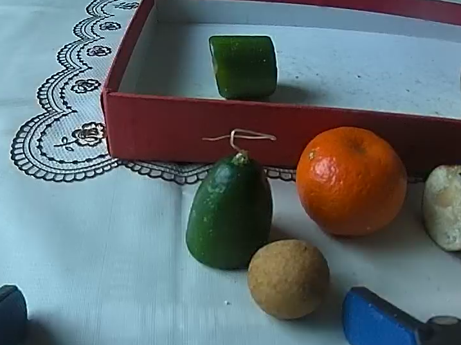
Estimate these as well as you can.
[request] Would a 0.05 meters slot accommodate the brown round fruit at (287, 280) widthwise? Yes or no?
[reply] yes
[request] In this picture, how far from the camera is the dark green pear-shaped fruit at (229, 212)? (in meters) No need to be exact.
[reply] 0.16 meters
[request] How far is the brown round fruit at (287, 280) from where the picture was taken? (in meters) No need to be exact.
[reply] 0.14 meters
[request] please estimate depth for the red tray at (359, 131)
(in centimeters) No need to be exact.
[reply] 18 centimeters
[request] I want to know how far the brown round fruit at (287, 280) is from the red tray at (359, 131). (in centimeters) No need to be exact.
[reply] 7 centimeters
